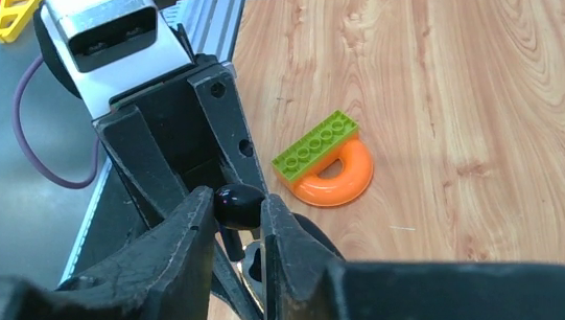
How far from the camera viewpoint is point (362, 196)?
466 millimetres

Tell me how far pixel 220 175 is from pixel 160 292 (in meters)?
0.18

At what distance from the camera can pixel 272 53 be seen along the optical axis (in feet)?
2.00

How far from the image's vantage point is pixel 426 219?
44.0cm

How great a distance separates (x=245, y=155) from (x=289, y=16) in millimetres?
469

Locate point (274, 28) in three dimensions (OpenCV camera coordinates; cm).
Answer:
(-1.3, -18.9, 63.9)

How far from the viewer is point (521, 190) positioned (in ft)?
1.44

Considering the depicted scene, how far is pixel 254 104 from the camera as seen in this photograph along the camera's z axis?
564 mm

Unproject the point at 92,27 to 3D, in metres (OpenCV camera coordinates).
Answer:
(-0.077, -0.053, 0.174)

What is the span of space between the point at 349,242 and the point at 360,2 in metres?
0.36

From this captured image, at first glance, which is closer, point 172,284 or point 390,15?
point 172,284

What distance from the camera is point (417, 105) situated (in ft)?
1.70

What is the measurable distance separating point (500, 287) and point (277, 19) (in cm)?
65.2

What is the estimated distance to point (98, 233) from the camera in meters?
0.49

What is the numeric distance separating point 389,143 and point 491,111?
0.12m

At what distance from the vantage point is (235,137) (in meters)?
0.23

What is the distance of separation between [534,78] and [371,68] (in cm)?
17.9

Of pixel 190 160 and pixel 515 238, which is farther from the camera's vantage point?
pixel 515 238

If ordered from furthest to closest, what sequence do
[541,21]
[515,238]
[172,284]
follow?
[541,21]
[515,238]
[172,284]

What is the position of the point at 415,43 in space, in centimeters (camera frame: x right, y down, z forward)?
(16.8, -14.8, 57.5)

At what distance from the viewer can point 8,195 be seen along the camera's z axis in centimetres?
54.5

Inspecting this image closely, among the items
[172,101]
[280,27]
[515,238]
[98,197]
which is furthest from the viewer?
[280,27]

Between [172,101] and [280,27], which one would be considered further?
[280,27]
